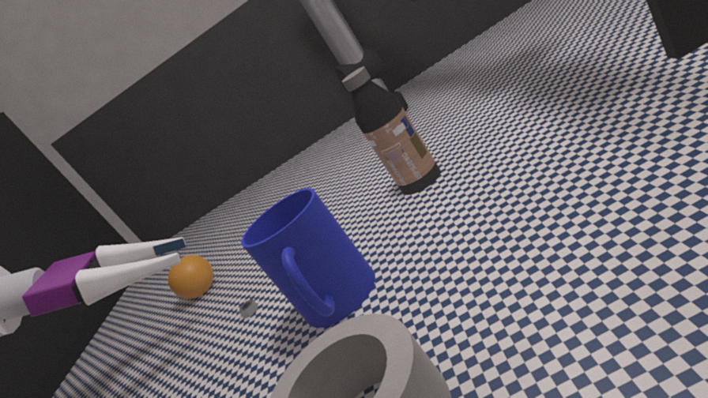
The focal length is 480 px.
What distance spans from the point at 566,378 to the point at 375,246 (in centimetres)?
27.8

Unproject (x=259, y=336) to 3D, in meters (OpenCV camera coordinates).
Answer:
(-0.100, 0.145, 0.513)

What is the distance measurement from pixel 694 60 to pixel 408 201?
313mm

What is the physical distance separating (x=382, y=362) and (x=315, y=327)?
136 mm

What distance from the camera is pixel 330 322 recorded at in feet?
1.47

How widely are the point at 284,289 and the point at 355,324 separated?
0.12 meters

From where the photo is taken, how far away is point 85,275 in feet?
1.67

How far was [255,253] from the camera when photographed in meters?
0.43

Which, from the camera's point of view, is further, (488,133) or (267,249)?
(488,133)

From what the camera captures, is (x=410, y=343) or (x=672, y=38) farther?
(x=410, y=343)

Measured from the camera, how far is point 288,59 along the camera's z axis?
3.415 ft

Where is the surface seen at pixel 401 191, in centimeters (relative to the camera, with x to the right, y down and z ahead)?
(5.9, -0.9, 59.4)

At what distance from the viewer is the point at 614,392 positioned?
0.25 m

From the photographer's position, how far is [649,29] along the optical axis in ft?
1.89

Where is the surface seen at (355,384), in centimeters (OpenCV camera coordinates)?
(0.1, 13.5, 35.1)

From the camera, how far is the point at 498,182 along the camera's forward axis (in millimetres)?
488

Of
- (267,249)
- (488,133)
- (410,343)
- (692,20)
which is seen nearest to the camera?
(692,20)

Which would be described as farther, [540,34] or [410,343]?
[540,34]

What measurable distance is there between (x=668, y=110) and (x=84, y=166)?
3.651 feet

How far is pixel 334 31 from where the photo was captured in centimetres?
82.5

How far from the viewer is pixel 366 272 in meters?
0.46

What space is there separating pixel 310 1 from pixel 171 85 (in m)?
0.41

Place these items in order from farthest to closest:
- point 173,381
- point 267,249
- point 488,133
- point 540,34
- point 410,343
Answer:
point 540,34, point 488,133, point 173,381, point 267,249, point 410,343
